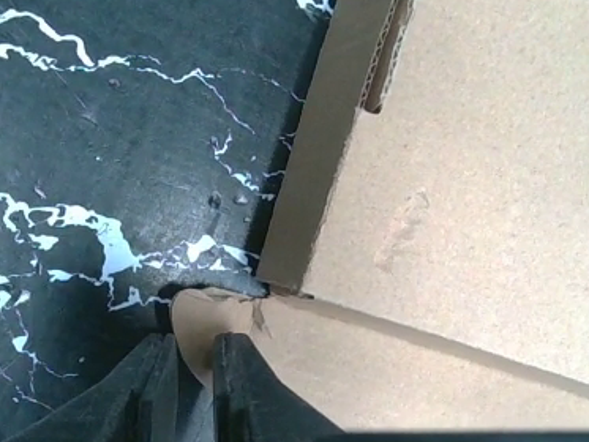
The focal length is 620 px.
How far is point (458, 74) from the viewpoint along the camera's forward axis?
0.15 m

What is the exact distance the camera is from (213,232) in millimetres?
154

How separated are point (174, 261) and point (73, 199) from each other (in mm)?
28

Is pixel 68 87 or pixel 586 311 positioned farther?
pixel 586 311

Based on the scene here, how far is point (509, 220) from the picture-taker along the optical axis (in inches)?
6.02

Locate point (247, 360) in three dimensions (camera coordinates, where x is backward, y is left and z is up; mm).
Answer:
(-117, 9, -27)

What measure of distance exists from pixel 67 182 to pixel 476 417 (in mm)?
123

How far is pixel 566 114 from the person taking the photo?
0.16 metres

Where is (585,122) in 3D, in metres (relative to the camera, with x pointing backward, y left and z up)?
(-0.158, -0.069, 0.023)

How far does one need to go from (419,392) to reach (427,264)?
0.04m

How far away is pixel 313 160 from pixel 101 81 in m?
0.05

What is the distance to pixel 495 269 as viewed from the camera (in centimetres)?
15.3

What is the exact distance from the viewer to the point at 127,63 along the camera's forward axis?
14.7cm

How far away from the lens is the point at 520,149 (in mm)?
153

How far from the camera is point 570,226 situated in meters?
0.16

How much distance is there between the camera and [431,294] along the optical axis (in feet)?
0.49

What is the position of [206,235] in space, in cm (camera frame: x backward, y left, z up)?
(-15.4, 2.2, -0.4)

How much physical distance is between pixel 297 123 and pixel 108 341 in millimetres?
72

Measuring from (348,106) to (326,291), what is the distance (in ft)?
0.14
